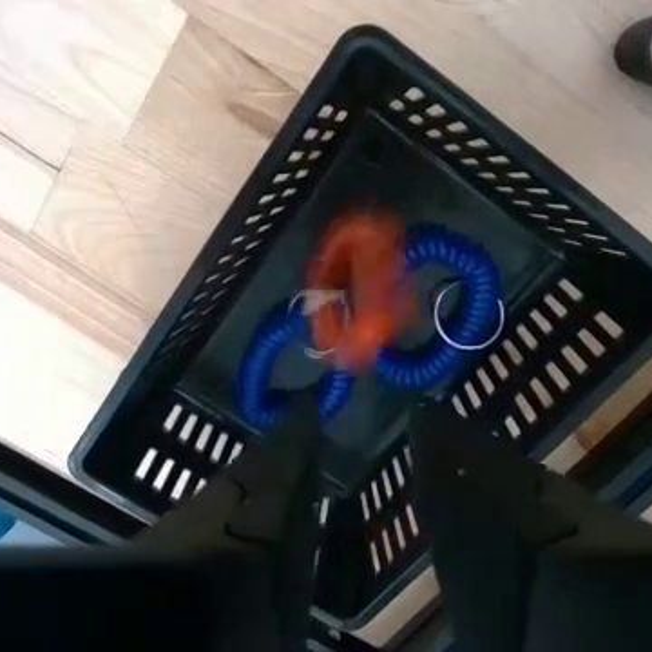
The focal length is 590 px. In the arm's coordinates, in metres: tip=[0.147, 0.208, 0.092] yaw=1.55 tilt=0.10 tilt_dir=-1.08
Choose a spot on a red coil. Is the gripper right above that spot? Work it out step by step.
Red coil: pixel (363, 272)
Where the gripper would land: (373, 264)
Error right in the picture ≈ -0.004 m
Error up in the picture ≈ -0.003 m
Picture right, in the arm's axes = (cos(yaw), sin(yaw)) = (cos(1.55), sin(1.55)) = (0.021, 1.000)
Picture up, in the arm's axes = (-sin(yaw), cos(yaw)) = (-1.000, 0.021)
Move = error right · picture right + error up · picture up = -0.004 · (0.021, 1.000) + (-0.003) · (-1.000, 0.021) = (0.003, -0.004) m
Target = tip + move = (0.147, 0.208) + (0.003, -0.004) = (0.150, 0.204) m
Length of the move = √(0.003² + (-0.004)²) = 0.005 m
Lined up (within 0.02 m)? 0.005 < 0.02, so yes
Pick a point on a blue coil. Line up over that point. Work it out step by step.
Blue coil: pixel (410, 370)
Where the gripper would land: (373, 264)
Error right in the picture ≈ 0.014 m
Error up in the picture ≈ -0.039 m
Picture right, in the arm's axes = (cos(yaw), sin(yaw)) = (cos(1.55), sin(1.55)) = (0.021, 1.000)
Picture up, in the arm's axes = (-sin(yaw), cos(yaw)) = (-1.000, 0.021)
Move = error right · picture right + error up · picture up = 0.014 · (0.021, 1.000) + (-0.039) · (-1.000, 0.021) = (0.039, 0.013) m
Target = tip + move = (0.147, 0.208) + (0.039, 0.013) = (0.186, 0.221) m
Length of the move = √(0.039² + 0.013²) = 0.041 m
Lined up already (within 0.02 m)? 0.041 ≥ 0.02, so no
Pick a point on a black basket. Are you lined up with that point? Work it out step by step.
Black basket: pixel (174, 444)
Where the gripper would land: (373, 264)
Error right in the picture ≈ -0.068 m
Error up in the picture ≈ -0.062 m
Picture right, in the arm's axes = (cos(yaw), sin(yaw)) = (cos(1.55), sin(1.55)) = (0.021, 1.000)
Picture up, in the arm's axes = (-sin(yaw), cos(yaw)) = (-1.000, 0.021)
Move = error right · picture right + error up · picture up = -0.068 · (0.021, 1.000) + (-0.062) · (-1.000, 0.021) = (0.061, -0.069) m
Target = tip + move = (0.147, 0.208) + (0.061, -0.069) = (0.208, 0.139) m
Length of the move = √(0.061² + (-0.069)²) = 0.092 m
Lined up (within 0.02 m)? 0.092 ≥ 0.02, so no
